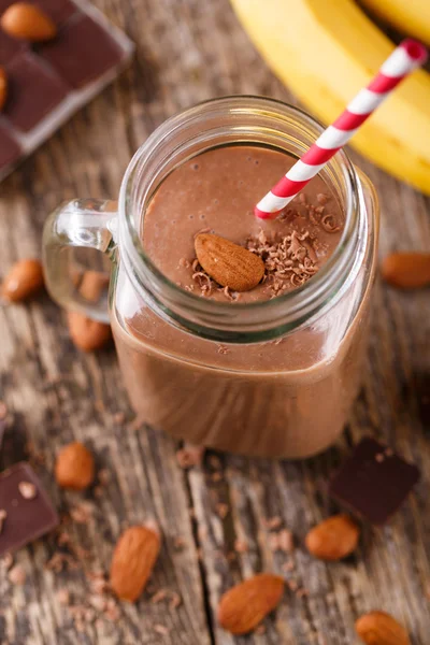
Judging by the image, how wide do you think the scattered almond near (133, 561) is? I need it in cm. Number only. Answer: 1.5
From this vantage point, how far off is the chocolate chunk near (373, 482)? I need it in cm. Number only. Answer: 43.4
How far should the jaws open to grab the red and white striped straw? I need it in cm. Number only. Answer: 0.5
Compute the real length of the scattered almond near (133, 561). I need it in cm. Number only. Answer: 2.7
